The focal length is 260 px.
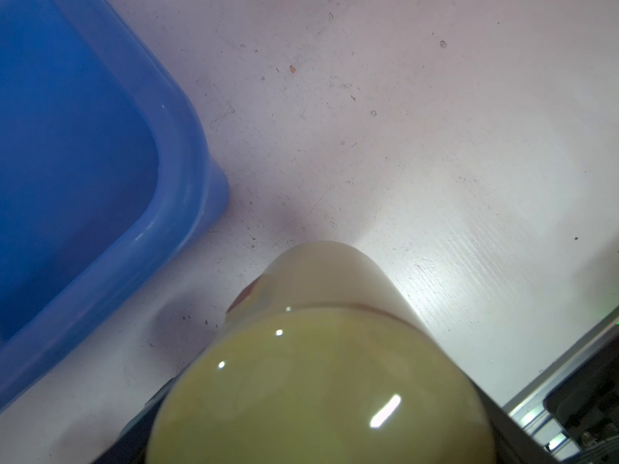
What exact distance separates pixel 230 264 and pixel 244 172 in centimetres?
7.5

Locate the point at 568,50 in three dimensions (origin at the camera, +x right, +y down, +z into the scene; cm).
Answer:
(21.2, -13.9, 20.0)

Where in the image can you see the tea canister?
(323, 381)

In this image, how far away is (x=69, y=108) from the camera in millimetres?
233

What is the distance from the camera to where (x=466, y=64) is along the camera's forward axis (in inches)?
8.13

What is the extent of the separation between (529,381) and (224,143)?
0.322 m

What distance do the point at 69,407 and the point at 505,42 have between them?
0.481m

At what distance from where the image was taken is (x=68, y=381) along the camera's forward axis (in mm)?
246

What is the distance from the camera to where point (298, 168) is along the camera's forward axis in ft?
0.725

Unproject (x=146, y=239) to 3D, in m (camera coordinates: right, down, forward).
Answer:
(-0.062, 0.003, 0.103)

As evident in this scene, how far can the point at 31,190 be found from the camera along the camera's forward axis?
0.239m

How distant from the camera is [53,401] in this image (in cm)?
24.8

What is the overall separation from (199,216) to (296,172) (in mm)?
127

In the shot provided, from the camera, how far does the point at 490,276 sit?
8.38 inches

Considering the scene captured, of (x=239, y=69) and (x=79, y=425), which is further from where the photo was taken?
(x=79, y=425)

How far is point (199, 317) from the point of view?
0.767 feet

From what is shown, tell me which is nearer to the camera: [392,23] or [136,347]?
[392,23]
